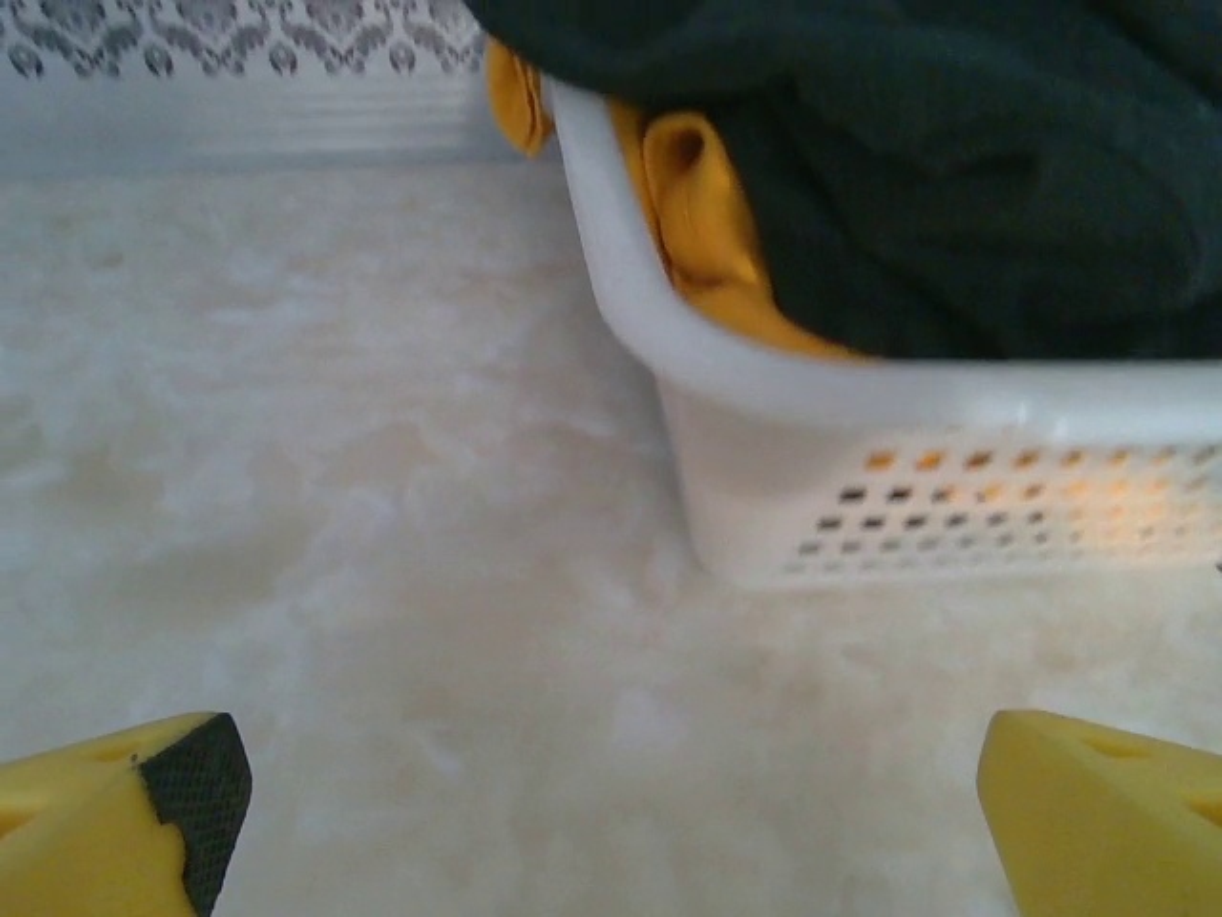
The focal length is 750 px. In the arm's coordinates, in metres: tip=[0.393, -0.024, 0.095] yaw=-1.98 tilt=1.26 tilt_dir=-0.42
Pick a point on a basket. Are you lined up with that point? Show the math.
Basket: at (898, 476)
Where the gripper would land if it went straight down: below the image
Error right in the image ~ 0.060 m
Error up in the image ~ 0.065 m
Image right, in the arm's axes = (cos(yaw), sin(yaw)) = (cos(-1.98), sin(-1.98)) = (-0.398, -0.917)
Image up, in the arm's axes = (-sin(yaw), cos(yaw)) = (0.917, -0.398)
Move = error right * image right + error up * image up = 0.060 * (-0.398, -0.917) + 0.065 * (0.917, -0.398) = (0.036, -0.081) m
New position = tip + move = (0.393, -0.024) + (0.036, -0.081) = (0.429, -0.105) m
Distance to move = sqrt(0.036**2 + (-0.081)**2) = 0.089 m
Lined up (within 0.02 m)? 0.089 >= 0.02, so no
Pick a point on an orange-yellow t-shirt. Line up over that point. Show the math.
Orange-yellow t-shirt: at (707, 213)
Where the gripper would land if it went straight down: below the image
Error right in the image ~ 0.024 m
Error up in the image ~ 0.128 m
Image right, in the arm's axes = (cos(yaw), sin(yaw)) = (cos(-1.98), sin(-1.98)) = (-0.398, -0.917)
Image up, in the arm's axes = (-sin(yaw), cos(yaw)) = (0.917, -0.398)
Move = error right * image right + error up * image up = 0.024 * (-0.398, -0.917) + 0.128 * (0.917, -0.398) = (0.108, -0.073) m
New position = tip + move = (0.393, -0.024) + (0.108, -0.073) = (0.501, -0.097) m
Distance to move = sqrt(0.108**2 + (-0.073)**2) = 0.130 m
Lined up before moving (within 0.02 m)? 0.130 >= 0.02, so no
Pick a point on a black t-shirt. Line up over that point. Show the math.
Black t-shirt: at (955, 172)
Where the gripper would land if it went straight down: below the image
Error right in the image ~ 0.062 m
Error up in the image ~ 0.091 m
Image right, in the arm's axes = (cos(yaw), sin(yaw)) = (cos(-1.98), sin(-1.98)) = (-0.398, -0.917)
Image up, in the arm's axes = (-sin(yaw), cos(yaw)) = (0.917, -0.398)
Move = error right * image right + error up * image up = 0.062 * (-0.398, -0.917) + 0.091 * (0.917, -0.398) = (0.059, -0.093) m
New position = tip + move = (0.393, -0.024) + (0.059, -0.093) = (0.452, -0.117) m
Distance to move = sqrt(0.059**2 + (-0.093)**2) = 0.110 m
Lined up before moving (within 0.02 m)? 0.110 >= 0.02, so no
